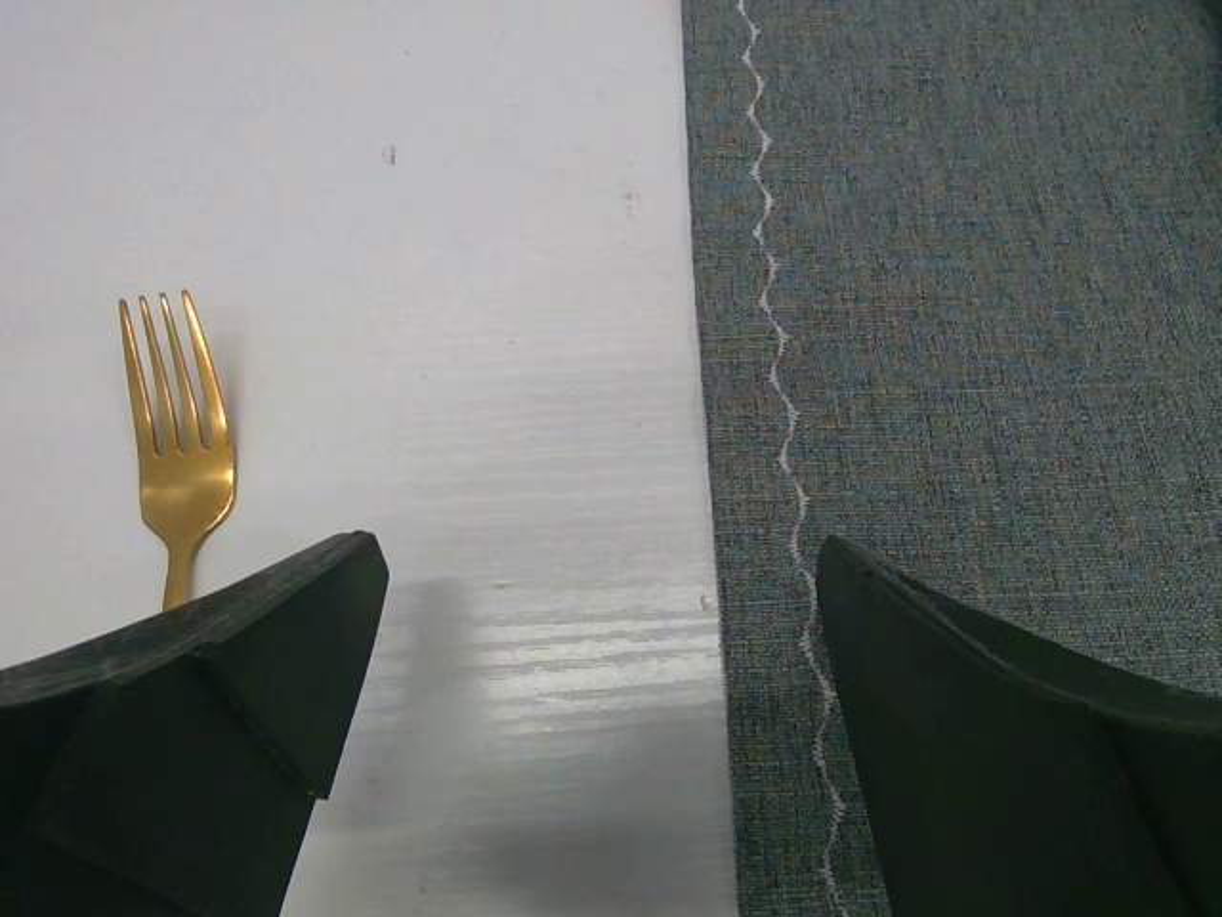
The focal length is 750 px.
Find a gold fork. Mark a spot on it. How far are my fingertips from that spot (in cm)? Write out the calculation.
Where the fingertips would meet: pixel (596, 547), depth ≈ 15.0 cm
Gold fork: pixel (188, 472), depth ≈ 19.6 cm
Ahead = object depth - fingertip depth = 19.6 - 15.0 = 4.6 cm
Right of the fingertips ≈ -10.9 cm
Down from the fingertips ≈ -1.4 cm
Total distance = sqrt(ahead^2 + right^2 + down^2) = sqrt(4.6^2 + (-10.9)^2 + (-1.4)^2) = 11.9 cm
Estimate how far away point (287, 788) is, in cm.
11.2
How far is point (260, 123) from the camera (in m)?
0.240
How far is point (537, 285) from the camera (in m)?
0.215
